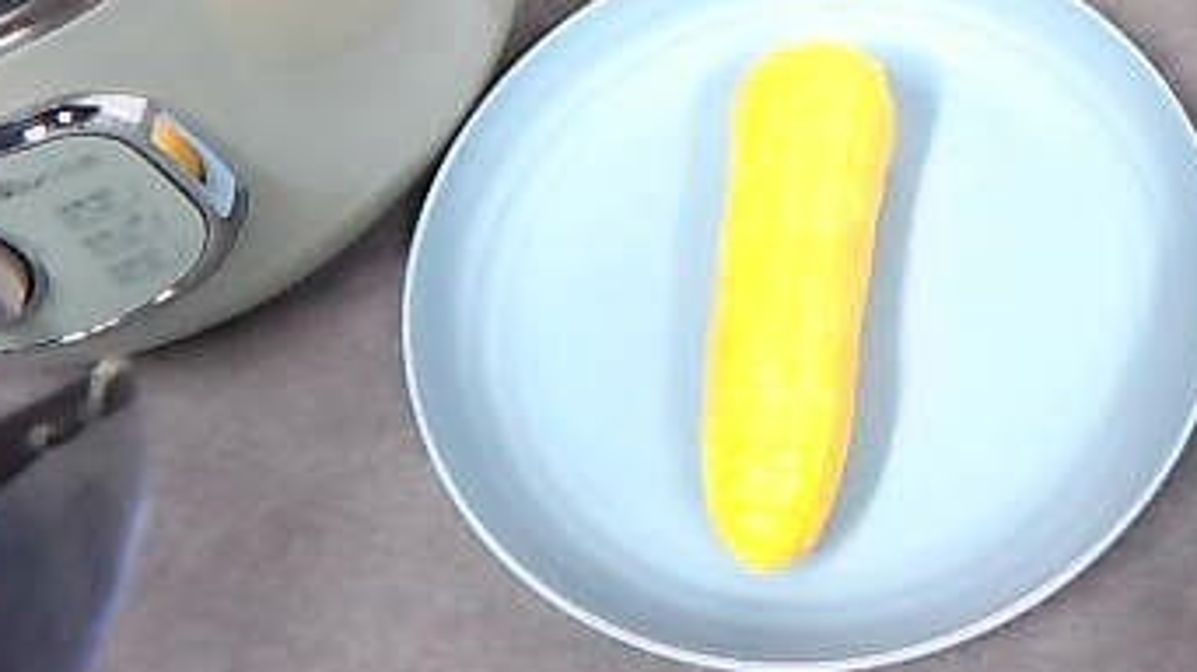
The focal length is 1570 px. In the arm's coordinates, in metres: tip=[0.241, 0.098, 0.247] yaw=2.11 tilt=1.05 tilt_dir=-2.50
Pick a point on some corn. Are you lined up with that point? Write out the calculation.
Corn: pixel (796, 299)
Where the gripper would land if lowered vertically: below the picture
Gap right in the picture ~ -0.012 m
Gap up in the picture ~ 0.128 m
Picture right, in the arm's axes = (cos(yaw), sin(yaw)) = (cos(2.11), sin(2.11)) = (-0.513, 0.858)
Picture up, in the arm's axes = (-sin(yaw), cos(yaw)) = (-0.858, -0.513)
Move = gap right * picture right + gap up * picture up = -0.012 * (-0.513, 0.858) + 0.128 * (-0.858, -0.513) = (-0.104, -0.076) m
Goal = tip + move = (0.241, 0.098) + (-0.104, -0.076) = (0.137, 0.022) m
Distance to move = sqrt((-0.104)**2 + (-0.076)**2) = 0.129 m
Lined up (within 0.02 m)? 0.129 >= 0.02, so no
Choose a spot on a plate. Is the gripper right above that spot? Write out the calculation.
Plate: pixel (1044, 320)
Where the gripper would land if lowered vertically: below the picture
Gap right in the picture ~ 0.047 m
Gap up in the picture ~ 0.136 m
Picture right, in the arm's axes = (cos(yaw), sin(yaw)) = (cos(2.11), sin(2.11)) = (-0.513, 0.858)
Picture up, in the arm's axes = (-sin(yaw), cos(yaw)) = (-0.858, -0.513)
Move = gap right * picture right + gap up * picture up = 0.047 * (-0.513, 0.858) + 0.136 * (-0.858, -0.513) = (-0.141, -0.029) m
Goal = tip + move = (0.241, 0.098) + (-0.141, -0.029) = (0.100, 0.069) m
Distance to move = sqrt((-0.141)**2 + (-0.029)**2) = 0.144 m
Lined up (within 0.02 m)? 0.144 >= 0.02, so no
